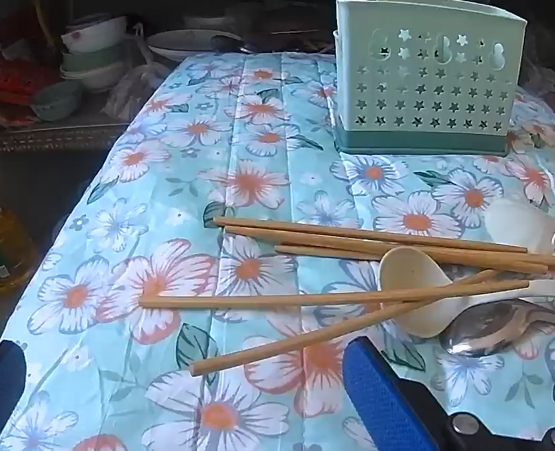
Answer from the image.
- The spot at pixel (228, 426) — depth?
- 7 inches
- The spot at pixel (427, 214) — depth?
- 11 inches
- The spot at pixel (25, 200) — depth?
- 34 inches
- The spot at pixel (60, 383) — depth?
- 7 inches
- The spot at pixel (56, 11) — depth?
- 34 inches
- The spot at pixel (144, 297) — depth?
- 9 inches
